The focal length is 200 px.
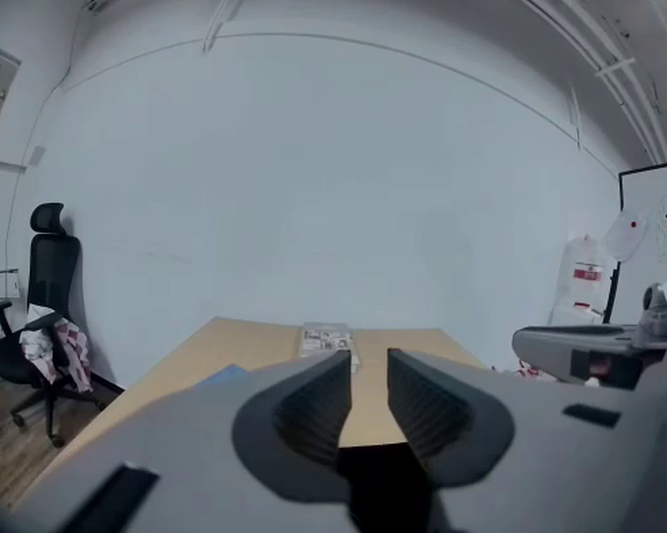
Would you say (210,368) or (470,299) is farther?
(470,299)

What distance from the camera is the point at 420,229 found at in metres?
0.81

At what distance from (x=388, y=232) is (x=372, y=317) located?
370mm

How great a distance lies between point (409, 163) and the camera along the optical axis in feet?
2.53

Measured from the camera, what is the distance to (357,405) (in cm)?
42.3

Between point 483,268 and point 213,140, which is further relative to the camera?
point 483,268

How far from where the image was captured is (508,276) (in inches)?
33.45

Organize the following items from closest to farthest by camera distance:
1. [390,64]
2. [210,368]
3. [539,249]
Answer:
[210,368]
[390,64]
[539,249]

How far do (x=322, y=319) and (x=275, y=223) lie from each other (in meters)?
0.43

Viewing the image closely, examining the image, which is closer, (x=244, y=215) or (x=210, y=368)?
(x=210, y=368)

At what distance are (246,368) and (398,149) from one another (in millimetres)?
966

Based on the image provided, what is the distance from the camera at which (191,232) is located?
2.600ft

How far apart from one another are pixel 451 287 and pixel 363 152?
726 millimetres

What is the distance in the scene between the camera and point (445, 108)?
73.6cm

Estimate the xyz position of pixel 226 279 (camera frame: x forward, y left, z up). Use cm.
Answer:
(81.9, 44.4, -5.7)

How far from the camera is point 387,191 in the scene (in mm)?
787

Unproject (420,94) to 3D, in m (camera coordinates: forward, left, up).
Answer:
(0.726, -0.391, 0.835)

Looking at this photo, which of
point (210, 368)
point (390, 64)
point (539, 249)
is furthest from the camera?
point (539, 249)

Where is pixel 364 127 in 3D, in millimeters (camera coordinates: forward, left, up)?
(749, -118, 592)

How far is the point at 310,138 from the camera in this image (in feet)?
2.47

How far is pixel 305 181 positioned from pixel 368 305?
0.57m

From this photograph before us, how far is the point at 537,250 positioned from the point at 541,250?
45mm

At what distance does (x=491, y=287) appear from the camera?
2.796 feet
